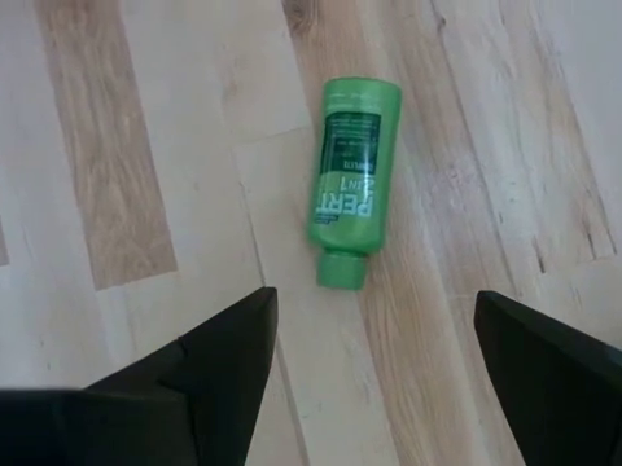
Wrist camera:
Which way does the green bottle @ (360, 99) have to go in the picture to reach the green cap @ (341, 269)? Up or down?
down

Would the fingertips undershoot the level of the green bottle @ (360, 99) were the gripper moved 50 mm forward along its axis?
yes

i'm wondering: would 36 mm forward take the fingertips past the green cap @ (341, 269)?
no

